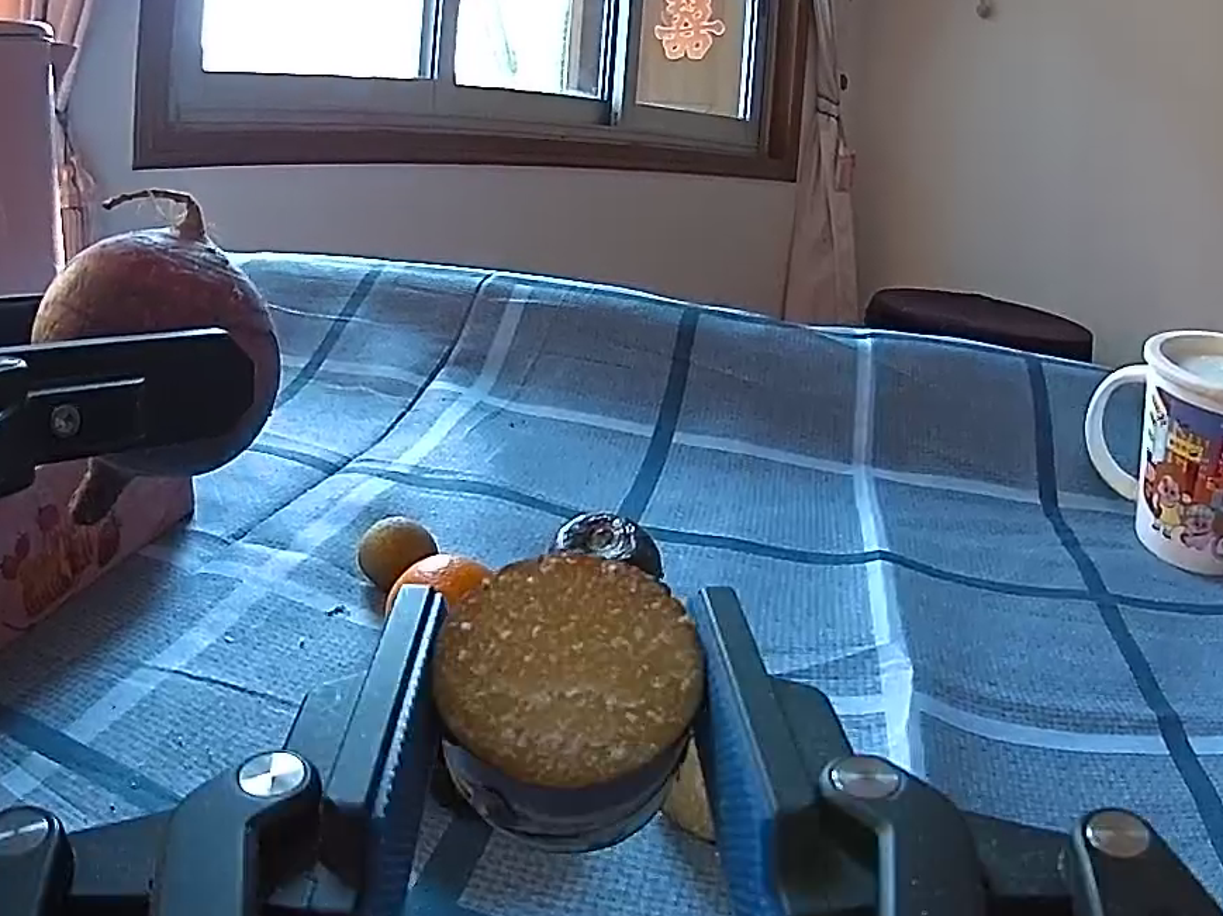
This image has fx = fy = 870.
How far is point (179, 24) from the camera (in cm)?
118.0
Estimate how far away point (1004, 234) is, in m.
2.273
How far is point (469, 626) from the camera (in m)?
0.109
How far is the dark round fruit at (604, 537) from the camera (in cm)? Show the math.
True span ≈ 3.5 cm
Opposite edges: (561, 527), (658, 551)
Span in the image = √((658 - 561)² + (551 - 527)²) = 100 px
Depth = focal length · true span / span in the image = 870 · 3.5 / 100 = 30.4 cm
